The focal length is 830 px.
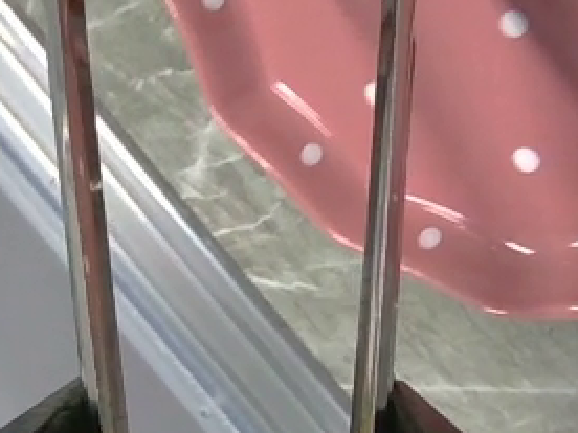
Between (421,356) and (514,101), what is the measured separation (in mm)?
105

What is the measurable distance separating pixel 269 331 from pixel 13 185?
0.479 feet

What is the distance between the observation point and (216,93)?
24.1 centimetres

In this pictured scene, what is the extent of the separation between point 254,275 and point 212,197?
0.108 feet

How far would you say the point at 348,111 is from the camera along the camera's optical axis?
0.233 meters

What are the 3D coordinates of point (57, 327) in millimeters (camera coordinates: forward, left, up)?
(422, 120, -58)

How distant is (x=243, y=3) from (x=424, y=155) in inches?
2.63

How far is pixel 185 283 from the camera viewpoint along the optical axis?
13.18 inches

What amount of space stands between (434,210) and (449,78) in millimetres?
38

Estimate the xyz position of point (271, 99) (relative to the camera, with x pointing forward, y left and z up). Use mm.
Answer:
(243, 5, 34)

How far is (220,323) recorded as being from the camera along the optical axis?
333mm

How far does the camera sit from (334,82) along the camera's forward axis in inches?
9.12

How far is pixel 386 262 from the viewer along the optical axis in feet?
0.459

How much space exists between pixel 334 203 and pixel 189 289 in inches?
4.54

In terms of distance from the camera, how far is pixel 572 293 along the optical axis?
20.3 cm

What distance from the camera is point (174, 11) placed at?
9.26 inches

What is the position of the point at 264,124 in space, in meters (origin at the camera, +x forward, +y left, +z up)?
(0.242, 0.007, 0.026)

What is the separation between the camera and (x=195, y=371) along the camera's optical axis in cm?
36.0

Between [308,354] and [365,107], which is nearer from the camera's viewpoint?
[365,107]

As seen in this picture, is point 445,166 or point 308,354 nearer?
point 445,166
